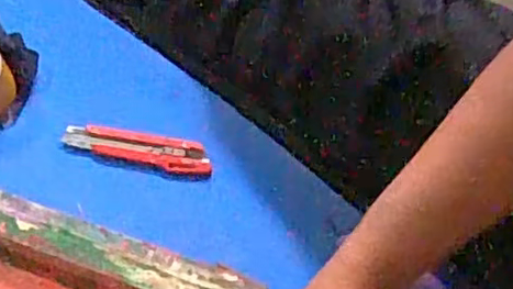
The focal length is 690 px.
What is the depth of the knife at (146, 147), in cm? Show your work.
Edge pixels: (61, 139), (211, 163)
True size across the line of sight ≈ 15.4 cm
Size in pixels = sqrt((211 - 61)^2 + (163 - 139)^2) = 152 px
Depth = focal length * true size / size in pixels = 690 * 15.4 / 152 = 69.9 cm
